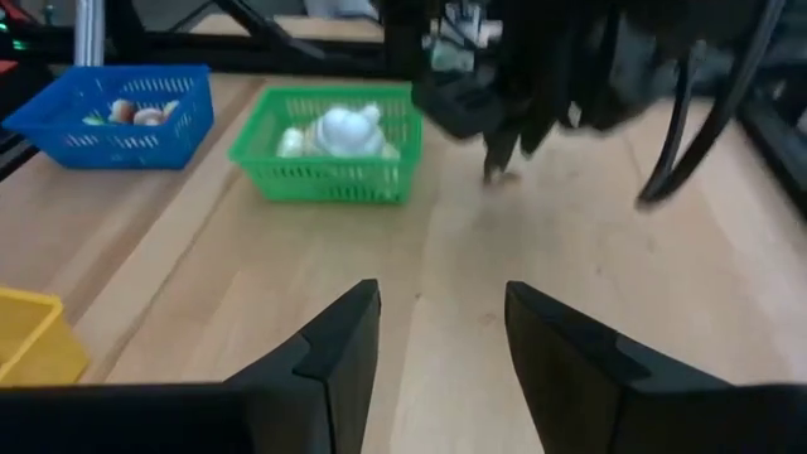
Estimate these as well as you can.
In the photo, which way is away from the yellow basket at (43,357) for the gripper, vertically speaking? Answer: up
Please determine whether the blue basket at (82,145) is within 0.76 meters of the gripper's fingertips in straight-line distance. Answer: yep
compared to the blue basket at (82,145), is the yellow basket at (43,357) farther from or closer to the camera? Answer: closer
